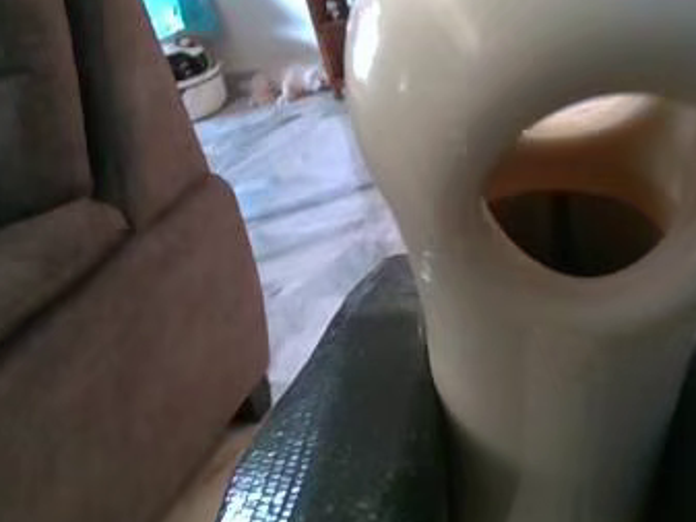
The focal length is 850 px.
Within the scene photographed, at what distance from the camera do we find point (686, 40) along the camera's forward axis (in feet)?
0.195

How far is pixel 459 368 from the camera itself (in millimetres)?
63

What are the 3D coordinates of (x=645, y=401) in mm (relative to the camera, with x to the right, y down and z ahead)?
(22, 11, 61)

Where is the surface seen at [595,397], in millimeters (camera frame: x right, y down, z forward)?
(18, 10, 60)

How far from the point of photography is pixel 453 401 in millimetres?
67

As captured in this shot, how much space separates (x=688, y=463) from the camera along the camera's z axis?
6.6 cm

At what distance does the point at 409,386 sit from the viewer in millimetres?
69

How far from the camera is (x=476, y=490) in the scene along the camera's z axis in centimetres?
7.1

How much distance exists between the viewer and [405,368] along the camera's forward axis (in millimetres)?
71

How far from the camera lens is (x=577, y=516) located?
7.0 cm

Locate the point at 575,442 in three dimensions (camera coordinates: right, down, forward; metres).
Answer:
(0.017, 0.014, 0.063)

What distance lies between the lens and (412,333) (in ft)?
0.245
